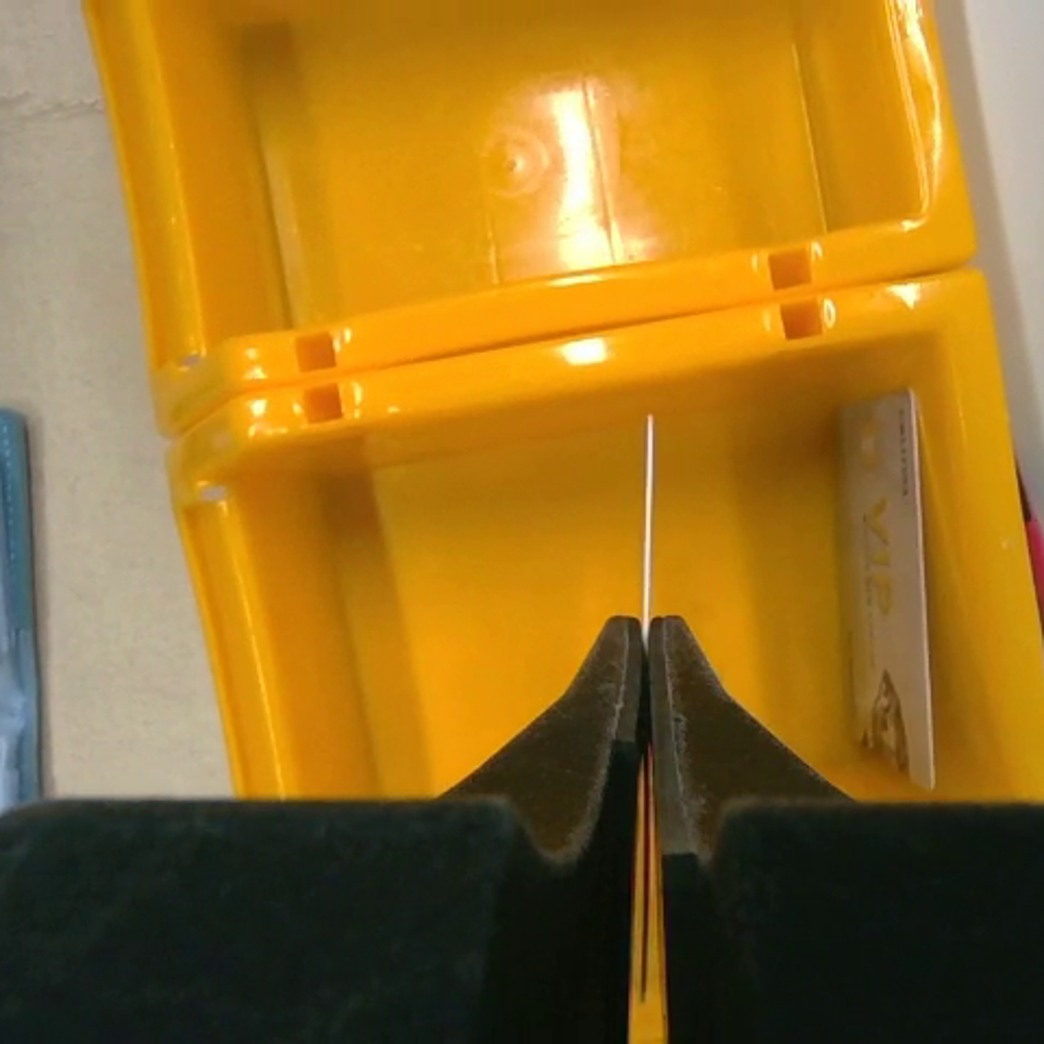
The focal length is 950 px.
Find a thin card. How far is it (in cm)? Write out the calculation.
Position in the image: (884, 533)
Endpoints: (873, 400), (893, 765)
Span in pixels = sqrt((893 - 873)^2 + (765 - 400)^2) = 366 px
True span ≈ 8.3 cm
Depth = focal length * true span / span in pixels = 950 * 8.3 / 366 = 21.5 cm
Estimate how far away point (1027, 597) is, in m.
0.175
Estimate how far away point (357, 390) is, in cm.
17.1
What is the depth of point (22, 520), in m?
0.248
